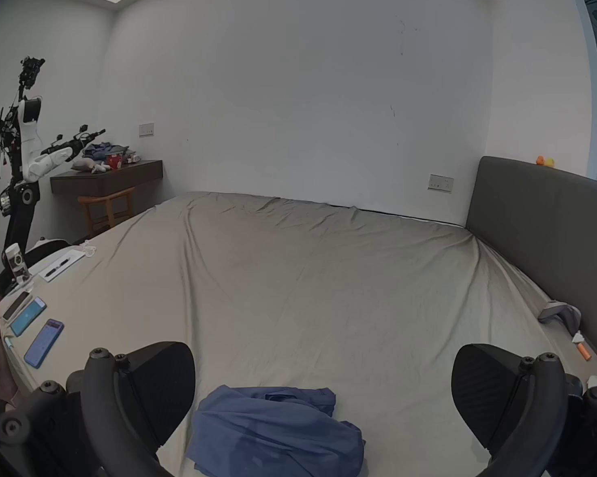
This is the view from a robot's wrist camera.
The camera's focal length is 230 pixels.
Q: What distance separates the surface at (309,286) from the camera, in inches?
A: Its depth is about 26.0 in.
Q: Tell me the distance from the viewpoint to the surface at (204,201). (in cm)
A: Looks like 134.2 cm.
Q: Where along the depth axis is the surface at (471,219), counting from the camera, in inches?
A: The camera is 47.3 in from the surface at (471,219).
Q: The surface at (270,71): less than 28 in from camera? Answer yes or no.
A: no
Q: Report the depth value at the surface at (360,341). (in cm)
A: That's 46.9 cm.
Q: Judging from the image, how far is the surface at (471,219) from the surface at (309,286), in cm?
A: Estimated: 123.7 cm.
